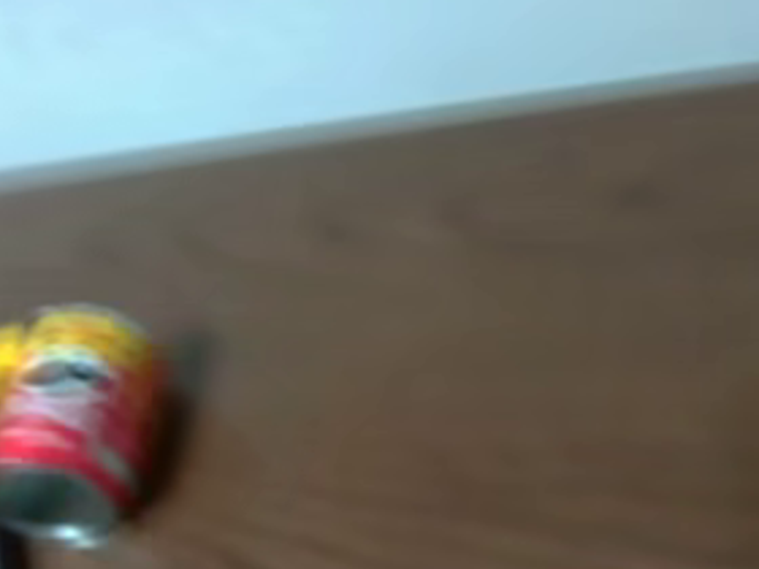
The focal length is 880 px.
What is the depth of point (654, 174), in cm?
48.9
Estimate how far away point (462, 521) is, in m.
0.383
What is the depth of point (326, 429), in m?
0.443
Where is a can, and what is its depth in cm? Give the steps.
Position in the image: (74, 421)
Opposite edges: (43, 538), (100, 307)
Span in the image = √((100 − 43)² + (538 − 307)²) = 238 px
Real span ≈ 12.2 cm
Depth = focal length × real span ÷ span in the image = 880 × 12.2 ÷ 238 = 45.1 cm
